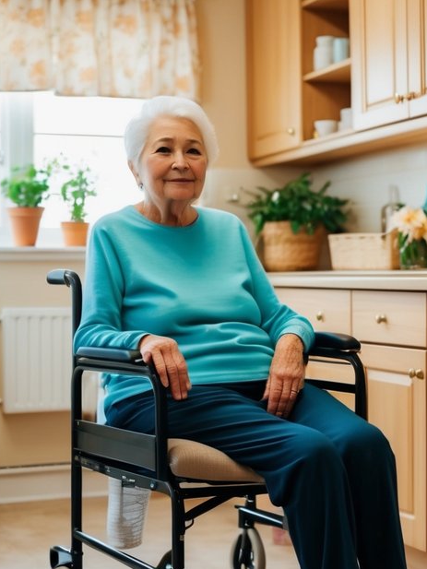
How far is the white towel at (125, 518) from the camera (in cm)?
242.2
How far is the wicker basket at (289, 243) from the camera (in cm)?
403.5
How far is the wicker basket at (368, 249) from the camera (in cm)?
361.9
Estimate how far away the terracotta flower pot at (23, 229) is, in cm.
395.7
